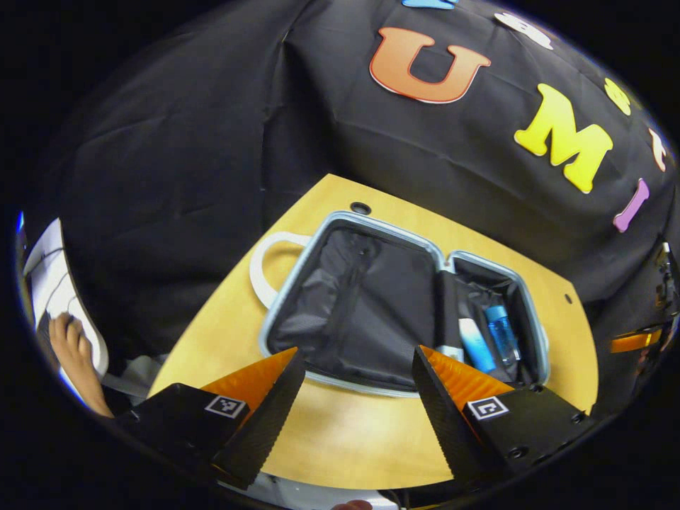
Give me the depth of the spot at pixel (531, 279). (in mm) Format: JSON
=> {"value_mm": 489}
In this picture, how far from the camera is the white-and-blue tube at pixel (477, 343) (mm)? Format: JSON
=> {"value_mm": 288}
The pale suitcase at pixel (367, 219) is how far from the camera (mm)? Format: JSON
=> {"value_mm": 374}
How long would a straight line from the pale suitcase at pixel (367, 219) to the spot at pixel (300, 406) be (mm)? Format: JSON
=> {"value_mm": 330}
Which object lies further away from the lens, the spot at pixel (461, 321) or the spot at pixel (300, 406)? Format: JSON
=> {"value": "spot at pixel (461, 321)"}
